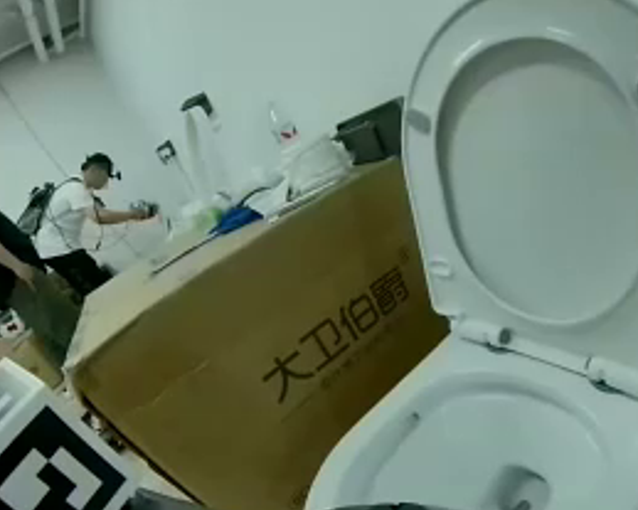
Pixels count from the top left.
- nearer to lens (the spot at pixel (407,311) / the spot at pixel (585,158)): spot at pixel (585,158)
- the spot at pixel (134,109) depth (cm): 303.0
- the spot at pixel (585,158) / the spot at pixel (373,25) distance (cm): 64.3
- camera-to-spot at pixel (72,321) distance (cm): 309.2
